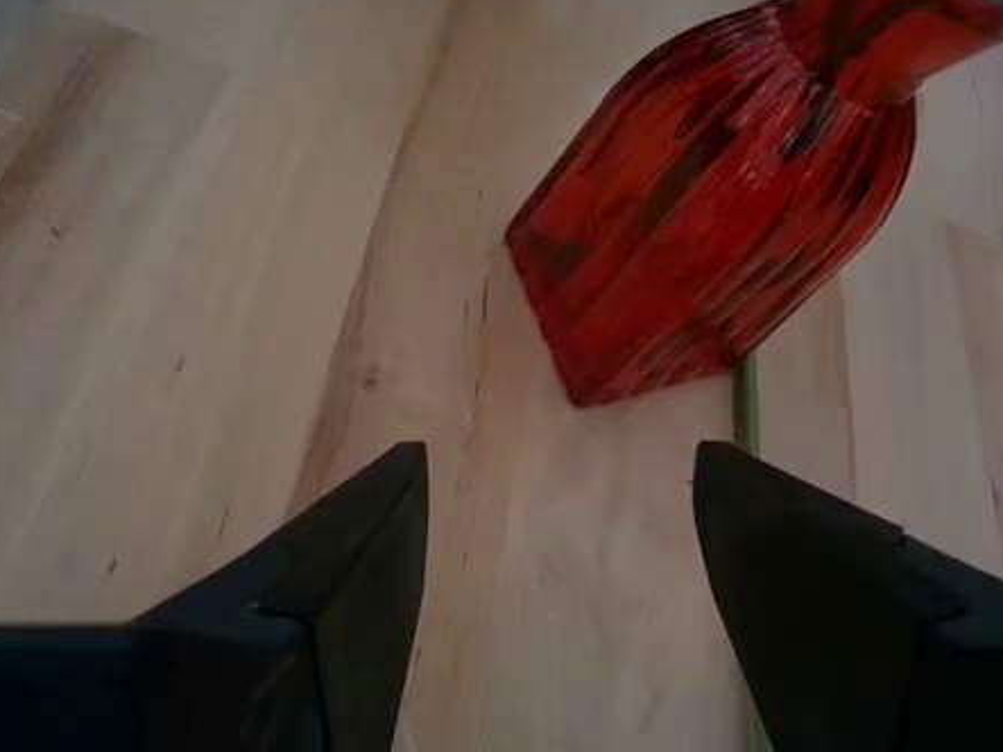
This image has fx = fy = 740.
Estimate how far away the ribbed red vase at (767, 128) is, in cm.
13.3
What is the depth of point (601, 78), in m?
0.228
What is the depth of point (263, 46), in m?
0.195
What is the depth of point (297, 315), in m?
0.164
